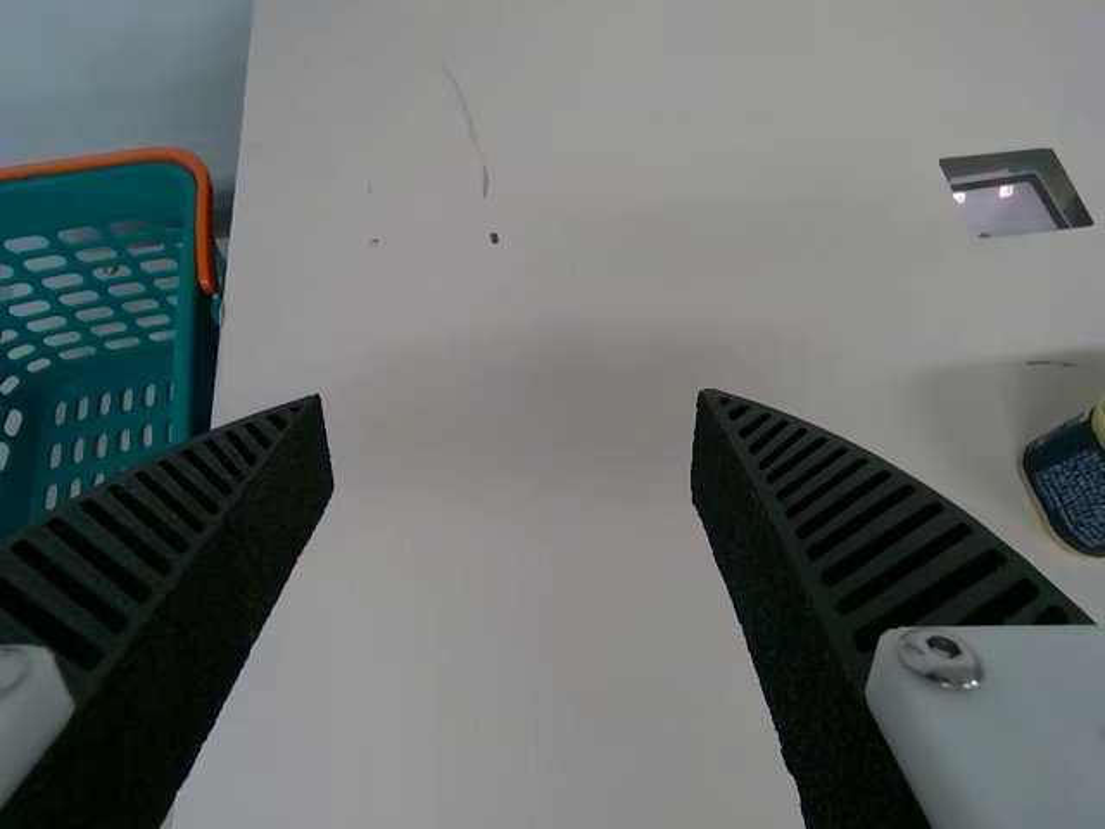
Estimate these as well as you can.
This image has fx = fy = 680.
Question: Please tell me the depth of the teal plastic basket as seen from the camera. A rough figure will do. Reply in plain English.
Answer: It's 20in away.

